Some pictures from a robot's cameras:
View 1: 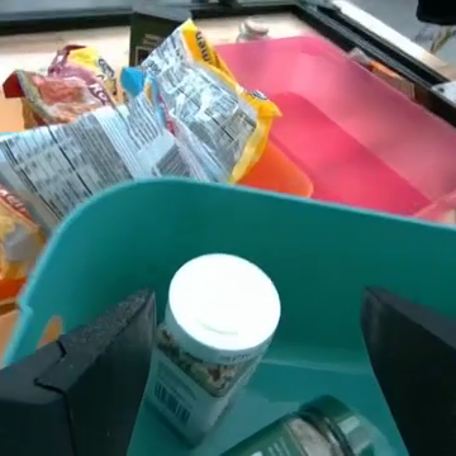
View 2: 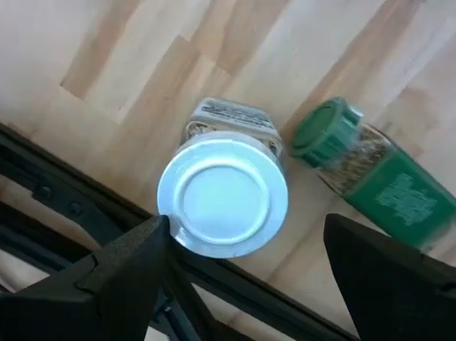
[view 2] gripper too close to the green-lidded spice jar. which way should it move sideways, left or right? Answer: left
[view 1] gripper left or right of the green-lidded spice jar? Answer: left
